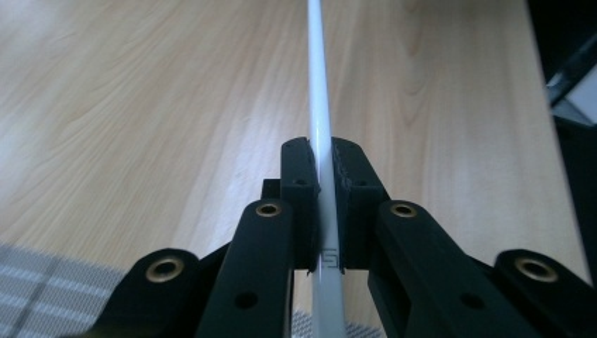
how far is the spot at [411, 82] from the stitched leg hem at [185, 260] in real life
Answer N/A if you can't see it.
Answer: N/A
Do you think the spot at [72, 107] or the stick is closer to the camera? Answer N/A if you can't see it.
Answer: Pretty sure it's the stick.
